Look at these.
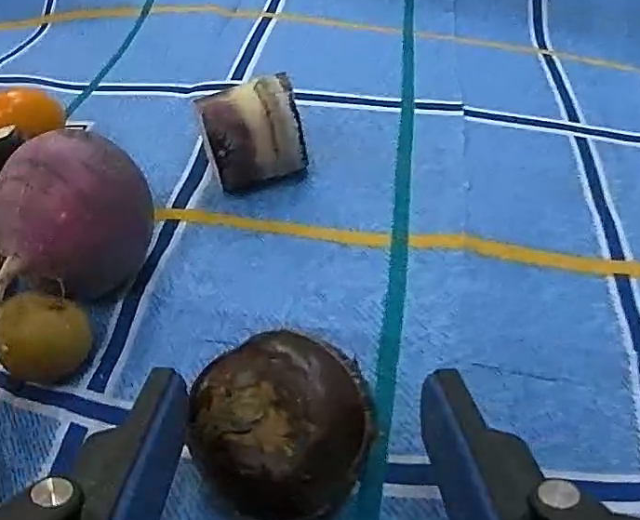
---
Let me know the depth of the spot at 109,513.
approx. 7.4 centimeters
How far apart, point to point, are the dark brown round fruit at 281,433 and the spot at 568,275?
approx. 10.8 centimeters
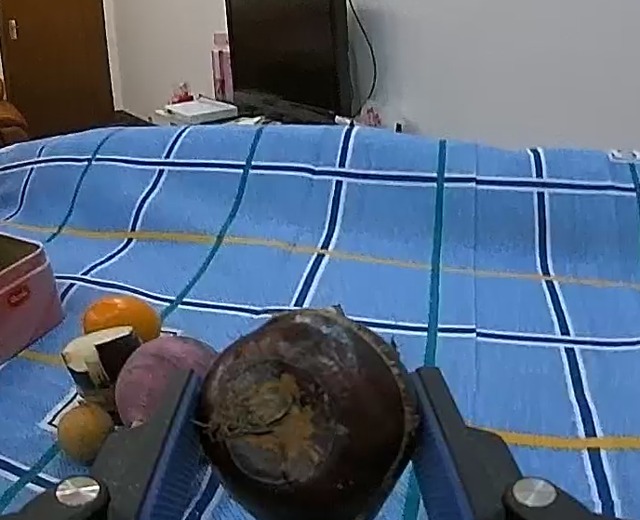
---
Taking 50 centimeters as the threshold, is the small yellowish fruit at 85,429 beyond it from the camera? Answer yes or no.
no
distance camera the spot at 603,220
approx. 37.1 centimeters
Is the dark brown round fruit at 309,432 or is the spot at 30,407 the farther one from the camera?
the spot at 30,407
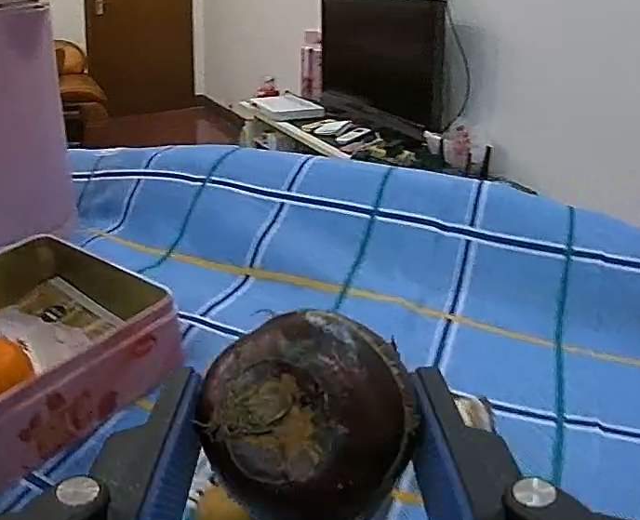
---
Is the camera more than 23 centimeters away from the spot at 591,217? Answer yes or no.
yes
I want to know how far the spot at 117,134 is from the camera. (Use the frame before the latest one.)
approx. 51.3 centimeters
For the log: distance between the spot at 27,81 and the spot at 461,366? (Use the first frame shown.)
approx. 26.1 centimeters
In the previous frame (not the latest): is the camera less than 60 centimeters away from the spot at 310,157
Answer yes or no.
yes
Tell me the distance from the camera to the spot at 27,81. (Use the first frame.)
approx. 26.9 centimeters
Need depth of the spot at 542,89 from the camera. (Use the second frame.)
approx. 137.7 centimeters
